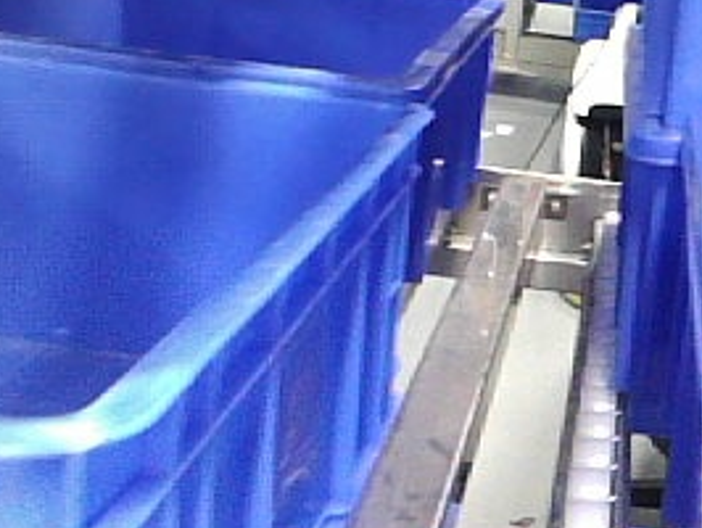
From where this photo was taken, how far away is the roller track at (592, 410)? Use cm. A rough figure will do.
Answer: 70 cm
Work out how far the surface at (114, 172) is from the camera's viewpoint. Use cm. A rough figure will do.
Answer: 67 cm
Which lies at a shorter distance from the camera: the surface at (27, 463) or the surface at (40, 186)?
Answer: The surface at (27, 463)
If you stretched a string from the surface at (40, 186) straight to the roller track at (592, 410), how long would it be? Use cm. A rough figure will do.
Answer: 31 cm
